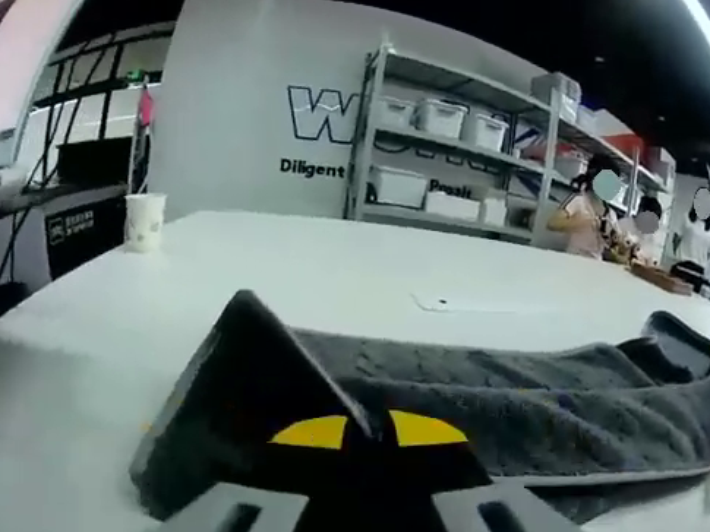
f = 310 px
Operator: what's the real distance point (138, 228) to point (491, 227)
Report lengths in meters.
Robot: 2.371 m
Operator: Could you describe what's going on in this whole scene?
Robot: A gripper with black and yellow tips is positioned over a dark grey piece of fabric on a large white table. A paper cup stands near the table's left edge, and metal shelves with white bins line the wall behind. A few people with their faces covered by blurred-out circles are at the right side of the room.
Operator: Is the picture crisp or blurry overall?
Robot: Blurry
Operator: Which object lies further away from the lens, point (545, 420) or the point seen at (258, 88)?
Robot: The point seen at (258, 88)
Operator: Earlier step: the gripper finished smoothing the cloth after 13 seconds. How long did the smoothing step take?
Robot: 13 seconds
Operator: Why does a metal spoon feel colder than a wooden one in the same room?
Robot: Metal conducts heat away from your hand faster than wood does.
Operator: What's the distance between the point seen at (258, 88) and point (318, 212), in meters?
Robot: 1.187 m
